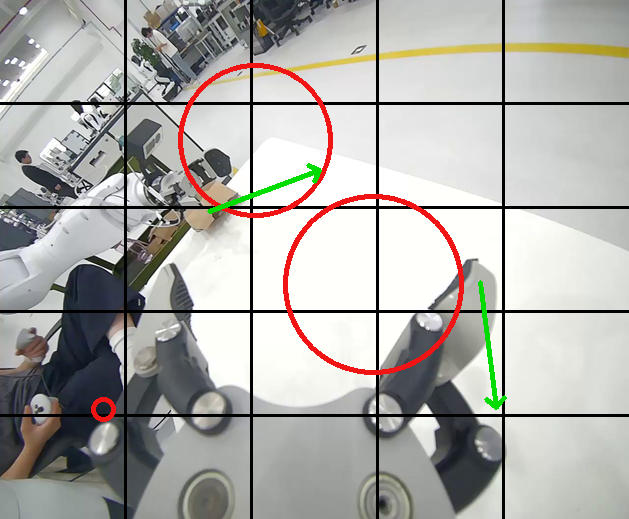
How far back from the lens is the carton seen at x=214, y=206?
approx. 60 centimetres
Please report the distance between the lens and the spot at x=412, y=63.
approx. 163 centimetres
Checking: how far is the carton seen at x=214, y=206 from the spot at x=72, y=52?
approx. 725 centimetres
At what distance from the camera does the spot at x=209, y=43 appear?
approx. 420 centimetres
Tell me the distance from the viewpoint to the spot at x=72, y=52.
approx. 430 centimetres
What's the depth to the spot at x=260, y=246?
approx. 50 centimetres
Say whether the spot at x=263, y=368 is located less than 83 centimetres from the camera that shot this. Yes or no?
yes
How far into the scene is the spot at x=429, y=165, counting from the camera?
approx. 114 centimetres
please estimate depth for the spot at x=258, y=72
approx. 312 centimetres
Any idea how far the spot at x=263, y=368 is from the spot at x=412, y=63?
approx. 219 centimetres
